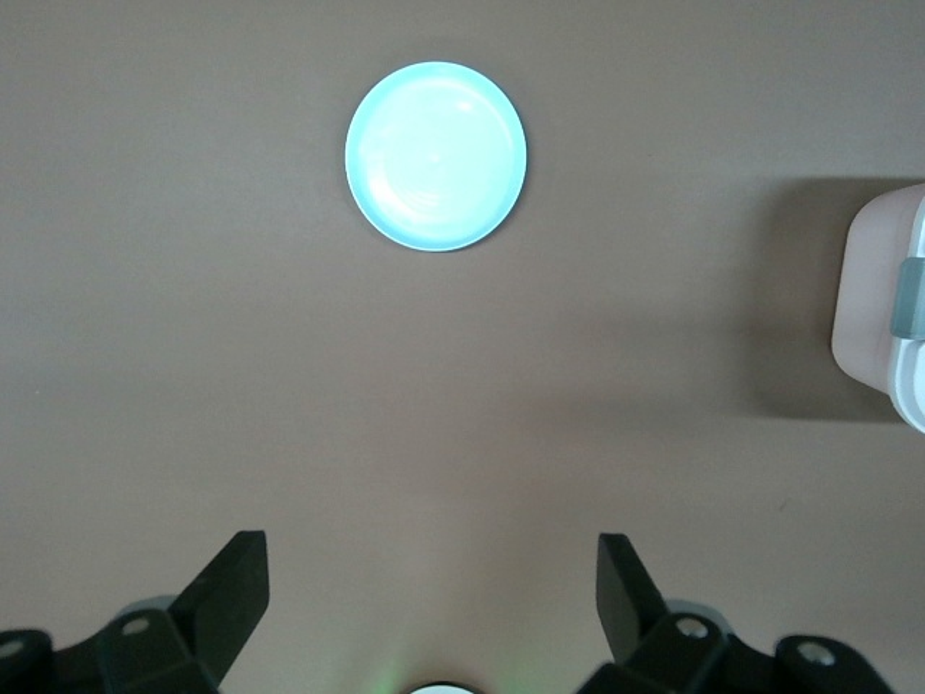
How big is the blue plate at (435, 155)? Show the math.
Actual span ≈ 18.4 cm
Edges: (435, 62), (435, 250)
Apparent span = 250 - 62 = 188 px
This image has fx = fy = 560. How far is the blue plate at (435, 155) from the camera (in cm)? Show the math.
Distance = focal length × actual span / apparent span = 560 × 18.4 / 188 = 54.8 cm
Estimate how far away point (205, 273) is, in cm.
61.9
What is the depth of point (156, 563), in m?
0.69
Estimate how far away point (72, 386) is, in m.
0.65
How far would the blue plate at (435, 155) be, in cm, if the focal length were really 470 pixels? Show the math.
Distance = focal length × actual span / apparent span = 470 × 18.4 / 188 = 46.0 cm
